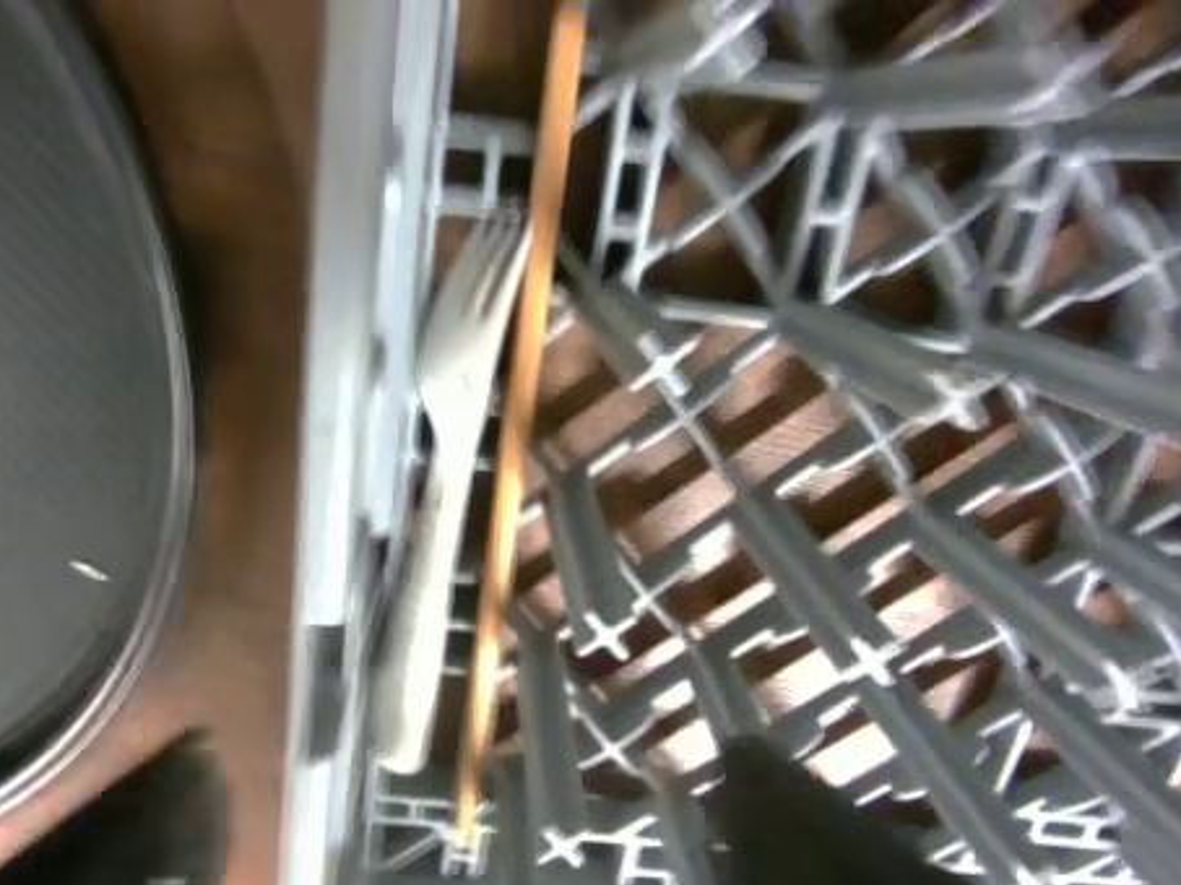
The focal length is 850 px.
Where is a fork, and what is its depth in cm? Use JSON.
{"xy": [453, 443], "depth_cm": 22.1}
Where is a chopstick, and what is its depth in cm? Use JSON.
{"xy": [516, 391], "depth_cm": 21.9}
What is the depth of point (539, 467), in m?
0.241
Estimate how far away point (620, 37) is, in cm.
19.9
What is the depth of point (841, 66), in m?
0.202
